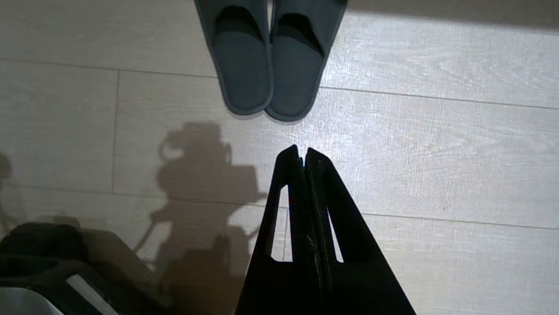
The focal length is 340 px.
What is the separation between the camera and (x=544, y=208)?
0.552 metres

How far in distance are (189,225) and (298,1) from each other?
37.2cm

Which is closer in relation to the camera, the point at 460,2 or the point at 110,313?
the point at 110,313

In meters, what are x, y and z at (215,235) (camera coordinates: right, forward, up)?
(-0.105, 0.540, -0.126)

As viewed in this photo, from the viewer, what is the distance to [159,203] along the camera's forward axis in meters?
0.536

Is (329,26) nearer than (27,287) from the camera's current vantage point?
No

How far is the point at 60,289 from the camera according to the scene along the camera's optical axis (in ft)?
1.006

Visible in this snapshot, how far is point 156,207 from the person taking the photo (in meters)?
0.536

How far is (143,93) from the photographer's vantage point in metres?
0.528

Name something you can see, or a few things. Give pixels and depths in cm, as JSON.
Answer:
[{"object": "slippers", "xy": [243, 59], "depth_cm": 50.8}]

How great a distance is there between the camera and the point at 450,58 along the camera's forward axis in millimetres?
537

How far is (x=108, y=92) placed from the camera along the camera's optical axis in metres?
0.527

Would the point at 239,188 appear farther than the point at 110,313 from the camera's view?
Yes

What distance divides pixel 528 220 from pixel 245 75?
1.705 feet

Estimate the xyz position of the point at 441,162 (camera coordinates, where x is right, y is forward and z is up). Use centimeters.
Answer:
(26.2, 54.4, -0.9)

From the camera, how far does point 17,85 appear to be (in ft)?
1.714

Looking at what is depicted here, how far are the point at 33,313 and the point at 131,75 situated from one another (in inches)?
14.08

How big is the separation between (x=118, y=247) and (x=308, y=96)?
1.274 feet
